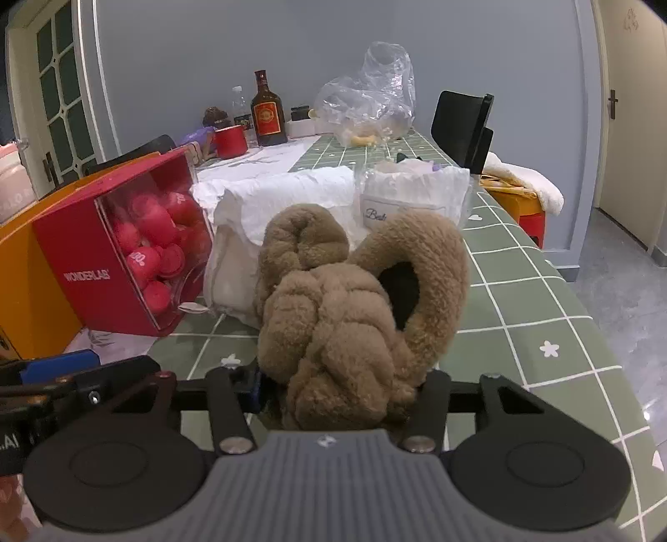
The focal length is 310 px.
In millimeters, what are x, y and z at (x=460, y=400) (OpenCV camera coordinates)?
(39, 36, 84)

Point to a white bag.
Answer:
(283,200)

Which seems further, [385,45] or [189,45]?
[189,45]

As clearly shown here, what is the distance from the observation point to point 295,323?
0.097m

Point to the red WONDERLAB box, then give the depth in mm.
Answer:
(109,267), 180 mm

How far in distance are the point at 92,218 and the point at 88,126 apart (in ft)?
4.828

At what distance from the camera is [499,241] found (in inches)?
10.32

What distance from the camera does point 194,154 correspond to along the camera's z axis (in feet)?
2.667

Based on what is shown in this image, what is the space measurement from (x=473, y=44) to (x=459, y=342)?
1139 millimetres

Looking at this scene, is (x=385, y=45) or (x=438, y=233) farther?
(x=385, y=45)

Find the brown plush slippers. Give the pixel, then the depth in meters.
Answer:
[354,316], 0.091 meters

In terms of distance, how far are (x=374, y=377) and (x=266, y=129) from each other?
953mm

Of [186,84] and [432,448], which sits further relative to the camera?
[186,84]

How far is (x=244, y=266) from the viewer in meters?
0.204

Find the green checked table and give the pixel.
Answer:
(542,292)

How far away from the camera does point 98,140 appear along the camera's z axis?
1048mm

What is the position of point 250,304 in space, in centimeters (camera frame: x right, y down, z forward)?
(-5.4, 1.6, 20.7)

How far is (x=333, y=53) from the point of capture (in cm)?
86.0

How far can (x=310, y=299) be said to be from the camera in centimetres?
10.7

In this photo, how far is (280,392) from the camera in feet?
0.339

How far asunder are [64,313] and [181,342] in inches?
5.41
